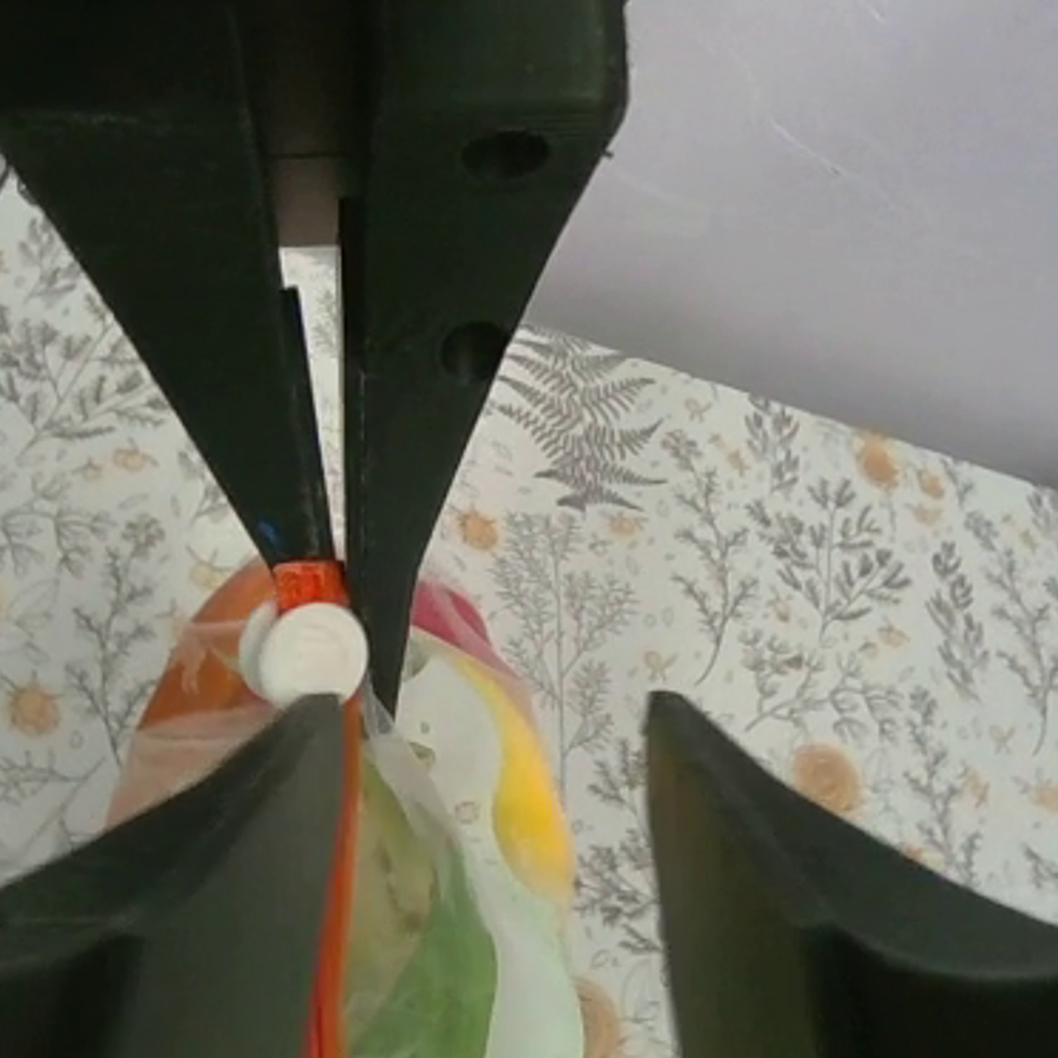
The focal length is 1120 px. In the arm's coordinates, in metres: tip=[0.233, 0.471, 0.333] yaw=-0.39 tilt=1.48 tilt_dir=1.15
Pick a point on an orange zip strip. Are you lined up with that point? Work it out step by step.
Orange zip strip: pixel (302, 584)
Where the gripper would land if lowered vertically: (419, 817)
Error right in the image ≈ -0.027 m
Error up in the image ≈ 0.016 m
Image right, in the arm's axes = (cos(yaw), sin(yaw)) = (cos(-0.39), sin(-0.39)) = (0.925, -0.380)
Image up, in the arm's axes = (-sin(yaw), cos(yaw)) = (0.380, 0.925)
Move = error right × image right + error up × image up = -0.027 × (0.925, -0.380) + 0.016 × (0.380, 0.925) = (-0.019, 0.025) m
Goal = tip + move = (0.233, 0.471) + (-0.019, 0.025) = (0.214, 0.496) m
Distance to move = √((-0.019)² + 0.025²) = 0.031 m
Lined up (within 0.02 m)? 0.031 ≥ 0.02, so no
